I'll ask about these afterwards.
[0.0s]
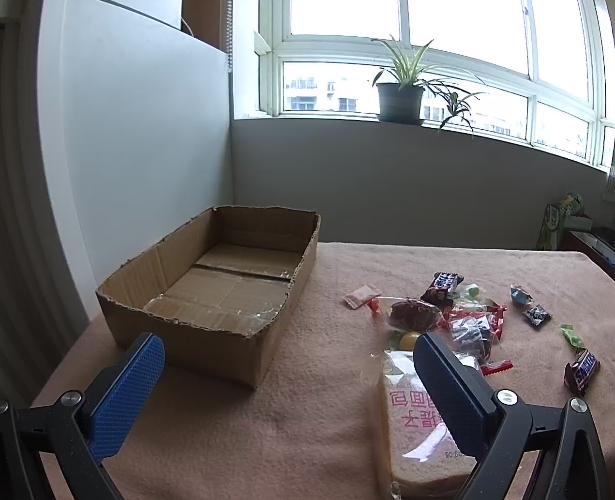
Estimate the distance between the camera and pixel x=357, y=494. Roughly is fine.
134 mm
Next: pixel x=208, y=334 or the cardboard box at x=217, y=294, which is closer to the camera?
pixel x=208, y=334
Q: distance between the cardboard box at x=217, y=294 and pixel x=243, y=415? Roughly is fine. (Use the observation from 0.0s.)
160 mm
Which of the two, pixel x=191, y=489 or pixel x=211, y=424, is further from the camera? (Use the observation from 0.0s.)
pixel x=211, y=424
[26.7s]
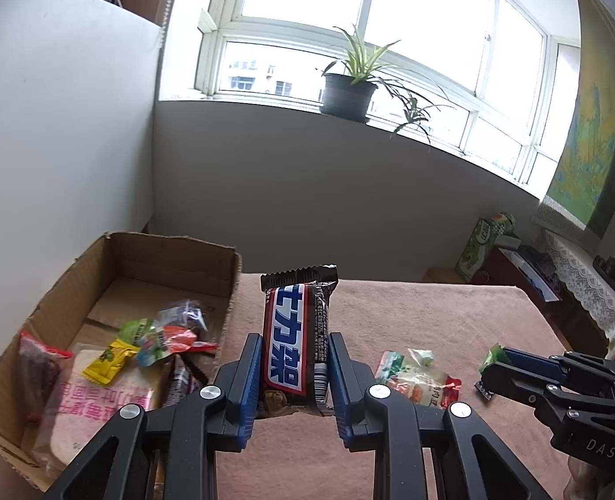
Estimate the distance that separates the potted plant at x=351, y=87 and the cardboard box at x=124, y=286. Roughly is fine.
651 mm
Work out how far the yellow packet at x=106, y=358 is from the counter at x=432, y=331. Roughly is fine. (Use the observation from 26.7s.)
349 mm
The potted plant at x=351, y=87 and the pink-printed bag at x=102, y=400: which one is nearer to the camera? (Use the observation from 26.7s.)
the pink-printed bag
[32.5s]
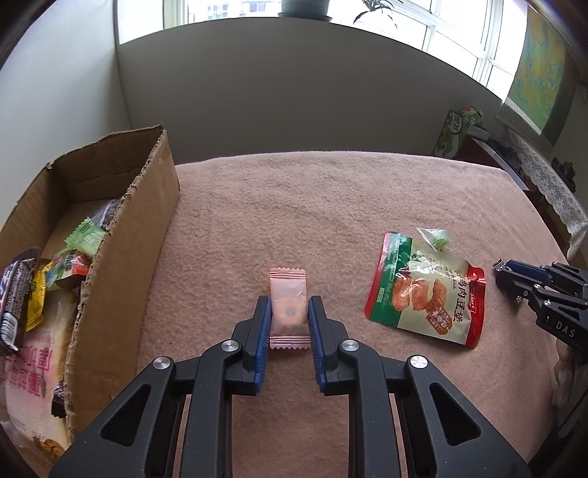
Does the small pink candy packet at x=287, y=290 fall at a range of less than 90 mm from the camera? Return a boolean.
false
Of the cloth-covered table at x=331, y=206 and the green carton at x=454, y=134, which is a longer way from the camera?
the green carton
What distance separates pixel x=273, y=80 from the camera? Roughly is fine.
478 mm
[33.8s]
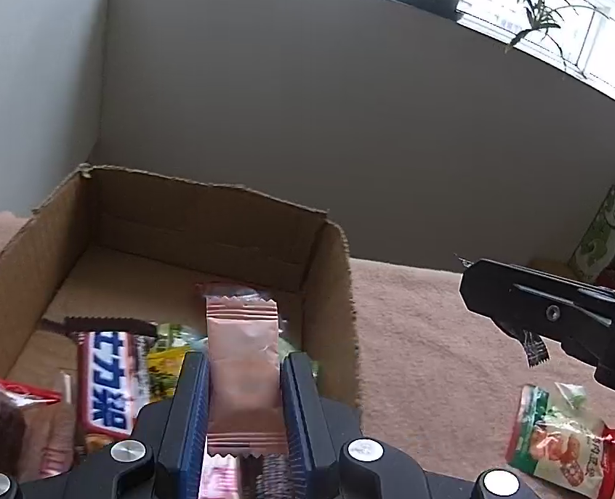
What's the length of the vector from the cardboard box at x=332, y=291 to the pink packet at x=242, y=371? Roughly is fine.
128 mm
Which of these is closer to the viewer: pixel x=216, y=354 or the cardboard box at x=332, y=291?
pixel x=216, y=354
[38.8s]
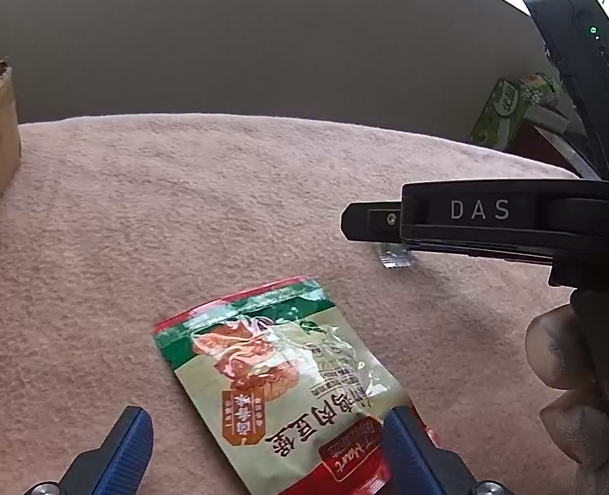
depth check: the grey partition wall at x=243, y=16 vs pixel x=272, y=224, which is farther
the grey partition wall at x=243, y=16
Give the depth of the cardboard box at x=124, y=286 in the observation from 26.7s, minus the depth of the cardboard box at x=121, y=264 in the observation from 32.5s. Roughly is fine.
170 mm
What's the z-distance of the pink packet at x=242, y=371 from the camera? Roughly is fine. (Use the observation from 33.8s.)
118 mm
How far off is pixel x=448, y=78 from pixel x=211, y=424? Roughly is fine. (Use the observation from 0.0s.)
1753 mm
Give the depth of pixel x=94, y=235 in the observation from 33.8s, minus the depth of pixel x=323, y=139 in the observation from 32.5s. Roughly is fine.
-386 mm
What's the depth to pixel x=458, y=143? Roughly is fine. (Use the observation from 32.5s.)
622 mm
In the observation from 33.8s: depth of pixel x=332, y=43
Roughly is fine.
636 mm
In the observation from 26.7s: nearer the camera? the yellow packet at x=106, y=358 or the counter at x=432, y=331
the yellow packet
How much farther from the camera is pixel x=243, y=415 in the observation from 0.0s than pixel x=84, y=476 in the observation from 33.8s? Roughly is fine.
125 mm
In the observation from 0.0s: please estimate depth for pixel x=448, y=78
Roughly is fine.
1294 mm
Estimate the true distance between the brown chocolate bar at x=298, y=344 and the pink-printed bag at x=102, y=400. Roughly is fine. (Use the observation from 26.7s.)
139 mm
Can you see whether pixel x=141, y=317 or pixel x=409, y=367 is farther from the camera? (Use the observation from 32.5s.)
pixel x=141, y=317
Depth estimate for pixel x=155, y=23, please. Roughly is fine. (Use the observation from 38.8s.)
544 mm
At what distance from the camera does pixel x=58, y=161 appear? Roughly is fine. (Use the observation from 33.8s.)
478 mm
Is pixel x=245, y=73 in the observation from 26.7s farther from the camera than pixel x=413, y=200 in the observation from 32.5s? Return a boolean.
true
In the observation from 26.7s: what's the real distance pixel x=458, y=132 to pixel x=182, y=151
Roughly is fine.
1652 mm
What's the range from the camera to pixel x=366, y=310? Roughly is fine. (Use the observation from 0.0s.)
314 mm
